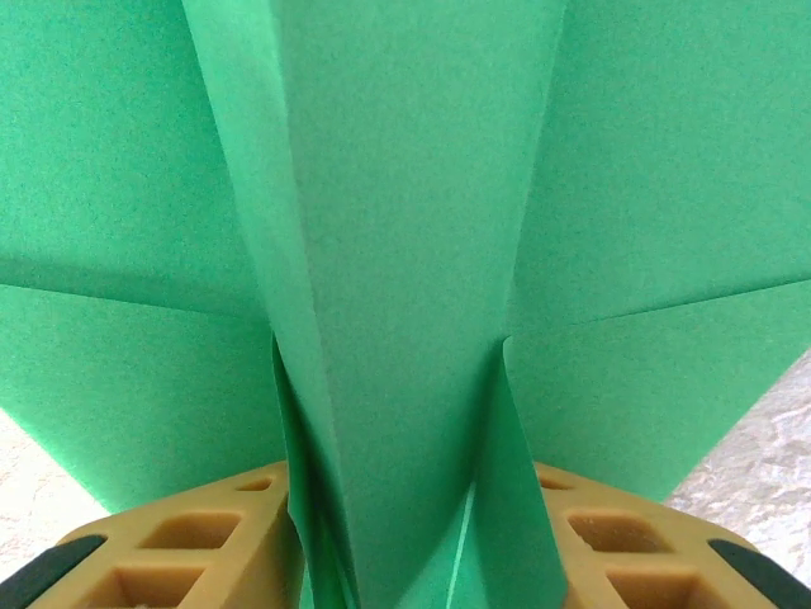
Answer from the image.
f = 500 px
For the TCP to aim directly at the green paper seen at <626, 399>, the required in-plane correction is 3.6 centimetres to the right and 2.2 centimetres up.
